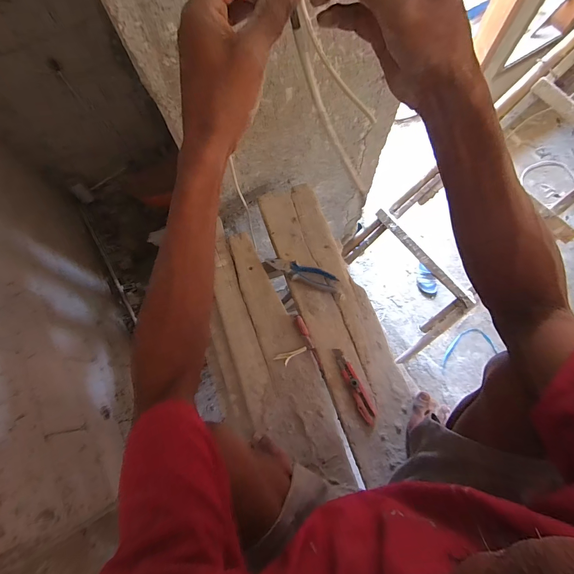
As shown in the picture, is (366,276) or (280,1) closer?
(280,1)

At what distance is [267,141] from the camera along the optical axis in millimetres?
810

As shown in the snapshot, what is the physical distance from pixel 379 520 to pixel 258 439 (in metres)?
0.435

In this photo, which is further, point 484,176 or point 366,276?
point 366,276

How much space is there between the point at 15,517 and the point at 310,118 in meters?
1.296

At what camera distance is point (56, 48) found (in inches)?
70.11

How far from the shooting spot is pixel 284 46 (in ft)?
2.057

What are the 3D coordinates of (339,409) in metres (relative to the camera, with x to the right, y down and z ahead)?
(0.122, 0.283, 0.724)

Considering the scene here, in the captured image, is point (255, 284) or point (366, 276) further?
point (366, 276)

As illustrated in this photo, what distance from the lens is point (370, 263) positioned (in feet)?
6.691

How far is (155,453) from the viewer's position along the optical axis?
26.8 centimetres

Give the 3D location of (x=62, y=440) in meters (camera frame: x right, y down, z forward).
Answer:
(-0.745, 0.509, 1.044)

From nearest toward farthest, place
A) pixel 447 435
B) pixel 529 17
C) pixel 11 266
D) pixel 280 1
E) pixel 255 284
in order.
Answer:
pixel 280 1, pixel 447 435, pixel 255 284, pixel 11 266, pixel 529 17

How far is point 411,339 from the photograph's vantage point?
1.907 metres

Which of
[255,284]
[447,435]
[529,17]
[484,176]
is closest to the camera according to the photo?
[484,176]

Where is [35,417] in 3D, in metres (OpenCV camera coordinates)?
(-0.845, 0.439, 1.056)

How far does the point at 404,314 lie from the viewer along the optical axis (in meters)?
1.964

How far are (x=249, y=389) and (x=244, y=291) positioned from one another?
237mm

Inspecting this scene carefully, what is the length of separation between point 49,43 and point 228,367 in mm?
2193

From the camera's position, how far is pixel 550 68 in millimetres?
1190

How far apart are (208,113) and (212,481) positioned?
288 mm

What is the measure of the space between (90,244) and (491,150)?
2720 mm

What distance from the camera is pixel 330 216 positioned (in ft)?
4.547
